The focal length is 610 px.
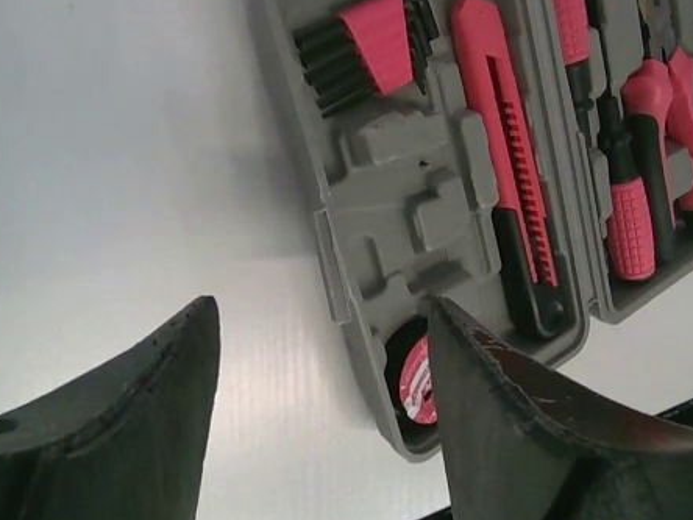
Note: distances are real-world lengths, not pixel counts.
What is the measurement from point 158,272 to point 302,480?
0.108m

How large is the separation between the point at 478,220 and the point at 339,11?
0.355 feet

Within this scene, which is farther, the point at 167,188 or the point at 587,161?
the point at 587,161

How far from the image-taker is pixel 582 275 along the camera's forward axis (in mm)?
295

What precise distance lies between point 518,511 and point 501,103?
215 mm

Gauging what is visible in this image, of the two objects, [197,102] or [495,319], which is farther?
[495,319]

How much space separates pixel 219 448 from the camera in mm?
232

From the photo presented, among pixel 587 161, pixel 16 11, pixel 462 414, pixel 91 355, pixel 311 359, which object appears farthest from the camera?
pixel 587 161

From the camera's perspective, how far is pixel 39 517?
58 mm

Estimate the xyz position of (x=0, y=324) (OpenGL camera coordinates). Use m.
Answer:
(-0.108, -0.020, -0.187)

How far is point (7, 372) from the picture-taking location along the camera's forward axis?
0.189m

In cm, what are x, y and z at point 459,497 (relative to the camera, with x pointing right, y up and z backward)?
(2.1, -4.4, -11.5)

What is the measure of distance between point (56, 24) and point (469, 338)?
0.158m

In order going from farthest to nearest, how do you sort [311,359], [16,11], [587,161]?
1. [587,161]
2. [311,359]
3. [16,11]

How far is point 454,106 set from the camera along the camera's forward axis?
25.6 centimetres

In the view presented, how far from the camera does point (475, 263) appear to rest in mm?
279

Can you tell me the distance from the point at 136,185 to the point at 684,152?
0.941 feet

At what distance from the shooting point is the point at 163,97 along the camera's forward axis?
0.665ft

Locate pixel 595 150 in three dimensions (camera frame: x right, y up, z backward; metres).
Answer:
(0.122, 0.054, -0.298)

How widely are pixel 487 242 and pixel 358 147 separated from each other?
3.30 inches

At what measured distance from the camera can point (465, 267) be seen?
276 millimetres

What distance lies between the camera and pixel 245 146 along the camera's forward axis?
8.69 inches

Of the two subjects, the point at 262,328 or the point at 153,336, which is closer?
the point at 153,336
